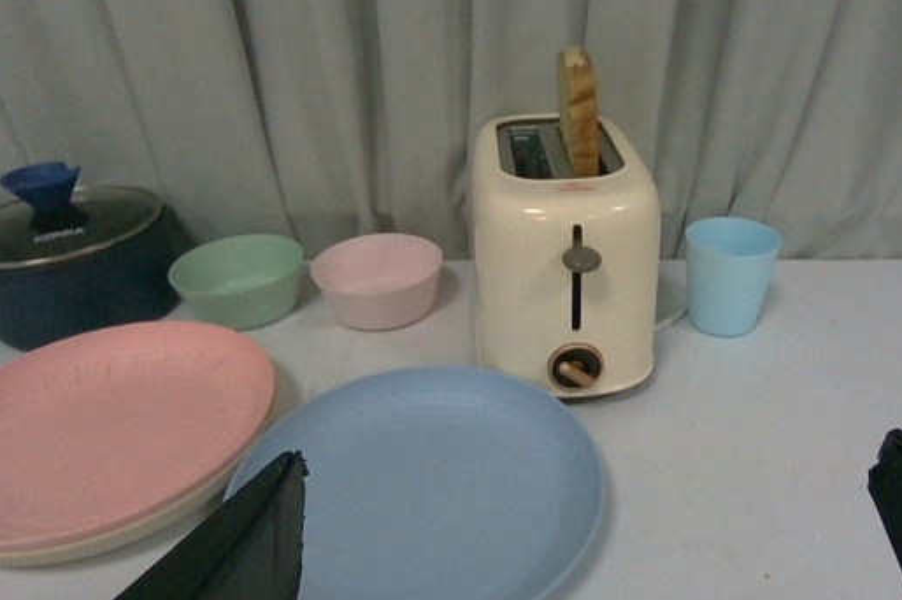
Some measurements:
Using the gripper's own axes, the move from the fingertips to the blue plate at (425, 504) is six centimetres left, twenty-five centimetres down and twenty-three centimetres forward.
